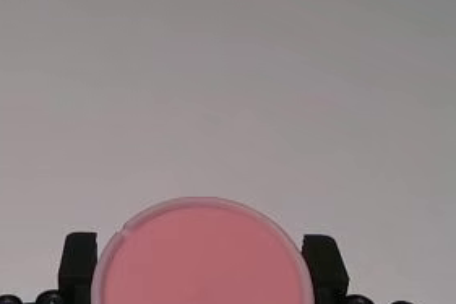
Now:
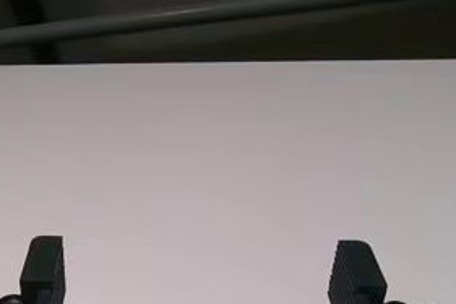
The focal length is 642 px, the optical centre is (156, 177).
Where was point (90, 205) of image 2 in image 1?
[370, 67]
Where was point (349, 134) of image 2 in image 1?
out of view
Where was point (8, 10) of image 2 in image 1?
out of view
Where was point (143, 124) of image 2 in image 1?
out of view
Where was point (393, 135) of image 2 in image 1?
out of view
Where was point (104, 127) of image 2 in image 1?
out of view
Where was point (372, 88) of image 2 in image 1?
out of view
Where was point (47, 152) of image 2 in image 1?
out of view
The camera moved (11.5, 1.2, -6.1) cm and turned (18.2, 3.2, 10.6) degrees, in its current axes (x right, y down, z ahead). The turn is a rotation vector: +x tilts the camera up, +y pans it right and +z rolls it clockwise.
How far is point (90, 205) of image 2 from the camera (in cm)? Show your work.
Same point in image 1: (370, 67)
Lens distortion: small
Without the rotation = (370, 67) rotated by (-18.2, -3.2, -10.6) degrees = (324, 238)
Parallax in x = 324 − 90 = 234 px
Pixels from centre = 324 − 156 = 168 px
Depth = (focal length × move right − pixels from centre × move ahead) ÷ parallax = (642 × 11.5 − 168 × (-6.1)) ÷ 234 = (7383 − (-1024.8)) ÷ 234 = 8407.8 ÷ 234 = 35.9 cm
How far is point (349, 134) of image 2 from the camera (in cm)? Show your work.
Same point in image 1: out of view, so can't triangulate
Estimated depth ≈ 35.0 cm
